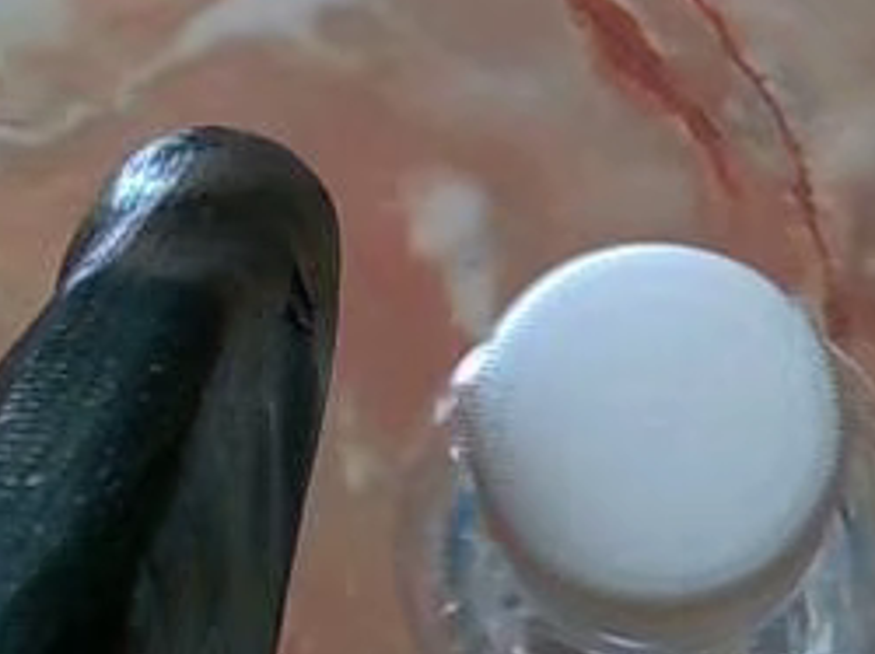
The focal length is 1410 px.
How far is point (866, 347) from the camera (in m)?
0.240
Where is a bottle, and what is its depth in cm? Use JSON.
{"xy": [652, 550], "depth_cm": 9.3}
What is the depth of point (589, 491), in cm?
9.5
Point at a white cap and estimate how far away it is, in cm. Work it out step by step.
Pixel: (652, 428)
Endpoints: (609, 249), (706, 636)
Apparent span = sqrt((706 - 609)^2 + (636 - 249)^2) = 399 px
Real span: about 2.7 cm
Distance = focal length * real span / apparent span = 1410 * 2.7 / 399 = 9.5 cm
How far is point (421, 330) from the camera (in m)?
0.242
